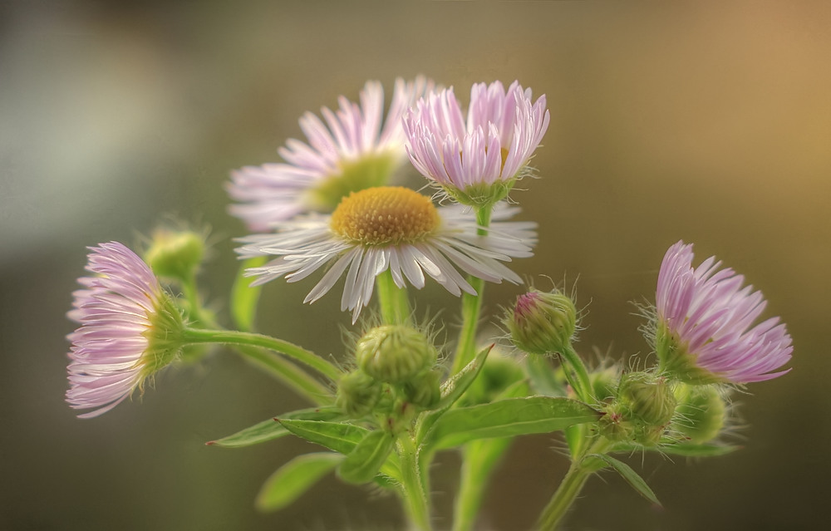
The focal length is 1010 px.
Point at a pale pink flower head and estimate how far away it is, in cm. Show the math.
Pixel: (328, 157)
Endpoints: (238, 217), (431, 89)
Apparent size = √((431 − 238)² + (217 − 89)²) = 232 px
Actual size ≈ 1.9 cm
Distance from the camera = focal length × actual size ÷ apparent size = 1010 × 1.9 ÷ 232 = 8.3 cm
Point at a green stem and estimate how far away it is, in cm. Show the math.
Pixel: (471, 303)
Endpoints: (458, 371), (486, 205)
Apparent size = √((486 − 458)² + (371 − 205)²) = 168 px
Actual size ≈ 1.1 cm
Distance from the camera = focal length × actual size ÷ apparent size = 1010 × 1.1 ÷ 168 = 6.6 cm
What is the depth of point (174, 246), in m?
0.079
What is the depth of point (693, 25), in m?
0.113
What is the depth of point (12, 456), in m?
0.092
